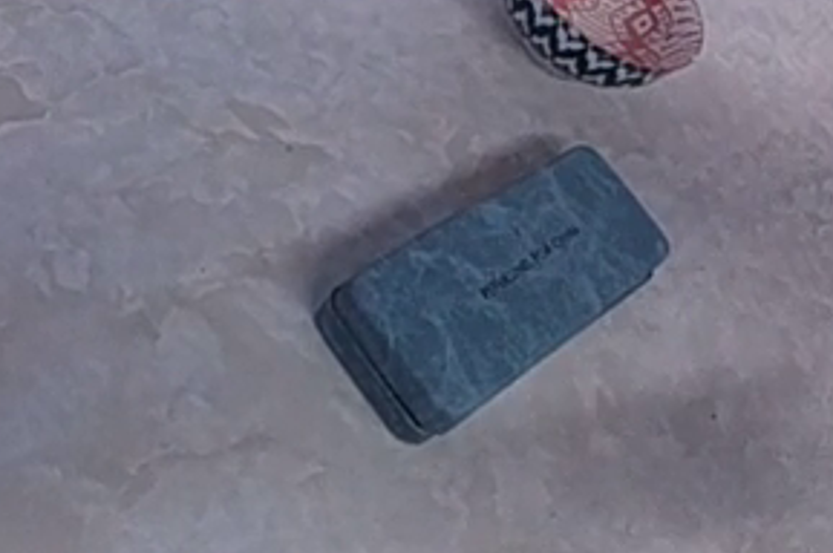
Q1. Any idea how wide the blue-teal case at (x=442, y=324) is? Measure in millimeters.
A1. Close to 64 millimeters.

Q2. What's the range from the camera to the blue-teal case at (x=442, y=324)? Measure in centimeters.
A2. Approximately 37.3 centimeters.

